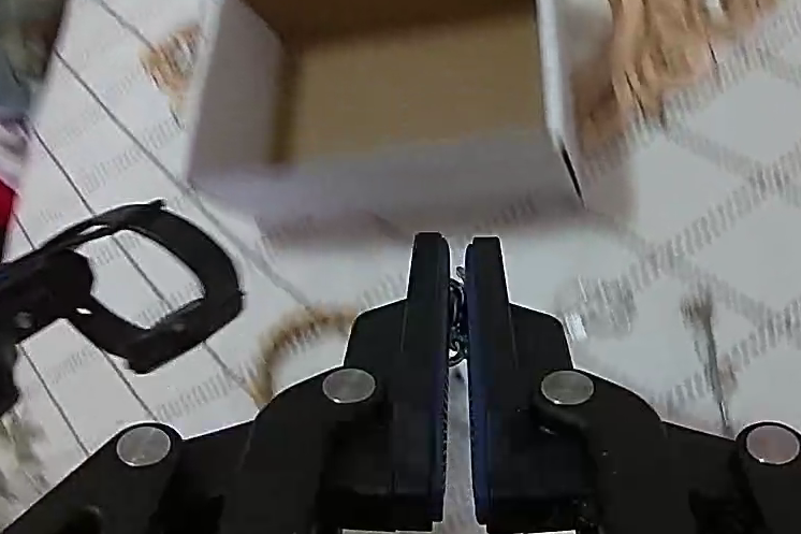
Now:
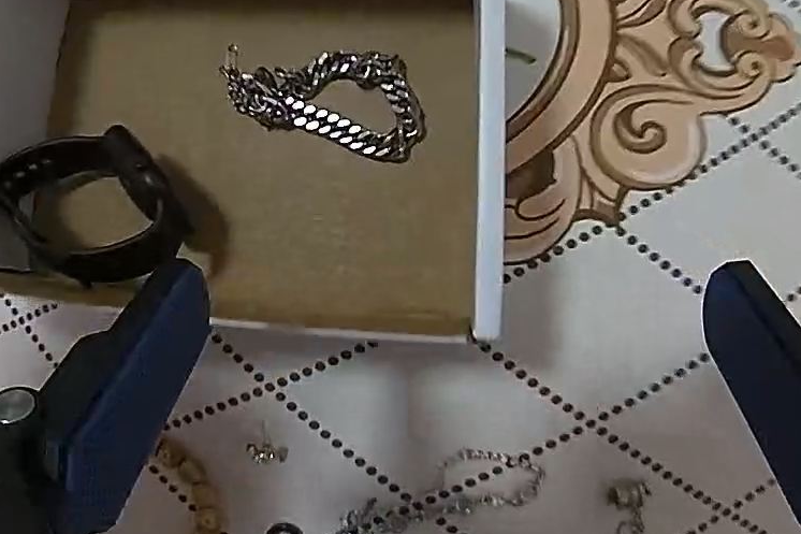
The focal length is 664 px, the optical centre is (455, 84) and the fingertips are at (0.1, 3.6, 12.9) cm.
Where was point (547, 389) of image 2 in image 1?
[629, 231]
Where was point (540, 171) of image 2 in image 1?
[606, 101]
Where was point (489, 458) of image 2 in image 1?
[593, 285]
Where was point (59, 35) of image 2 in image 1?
[277, 67]
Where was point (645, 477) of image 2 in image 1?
[710, 291]
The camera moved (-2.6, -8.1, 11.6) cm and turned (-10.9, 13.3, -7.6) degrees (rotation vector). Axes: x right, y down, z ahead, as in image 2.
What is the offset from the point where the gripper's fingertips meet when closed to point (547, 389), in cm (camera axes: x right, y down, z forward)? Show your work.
In image 1: (629, 231)
Lens distortion: significant, but it mostly cancels in the depth
With the camera's turn undone = (629, 231) rotated by (10.9, -13.3, 7.6) degrees = (457, 110)
Shift in y = 110 - 389 = -279 px
Pixels from centre = 110 - 84 = 26 px
Depth = (focal length × move down - pixels from centre × move ahead) / shift = (664 × (-8.1) - 26 × 11.6) / (-279) = (-5378.4 - 301.6) / (-279) = -5680 / (-279) = 20.4 cm
Right of the camera ≈ 3.1 cm
Down from the camera ≈ 10.2 cm
From the fingertips = (right, down, depth) - fingertips = (3.1, 10.2, 20.4) - (0.1, 3.6, 12.9) = (3.0, 6.6, 7.5) cm
Is that point where the fingertips would close? no
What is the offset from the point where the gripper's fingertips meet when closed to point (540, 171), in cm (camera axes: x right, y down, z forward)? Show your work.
In image 1: (606, 101)
Lens distortion: small
With the camera's turn undone = (606, 101) rotated by (10.9, -13.3, 7.6) degrees = (455, -16)
Shift in y = -16 - 171 = -187 px
Pixels from centre = -16 - 84 = -100 px
Depth = (focal length × move down - pixels from centre × move ahead) / shift = (664 × (-8.1) - (-100) × 11.6) / (-187) = (-5378.4 - (-1160)) / (-187) = -4218.4 / (-187) = 22.6 cm
Right of the camera = (x - centre x) × depth / focal length = (540 - 455) × 22.6 / 664 = 2.9 cm
Down from the camera = (y - centre y) × depth / focal length = (171 - 84) × 22.6 / 664 = 3.0 cm
From the fingertips = (right, down, depth) - fingertips = (2.9, 3.0, 22.6) - (0.1, 3.6, 12.9) = (2.8, -0.6, 9.7) cm
Is that point where the fingertips would close? no
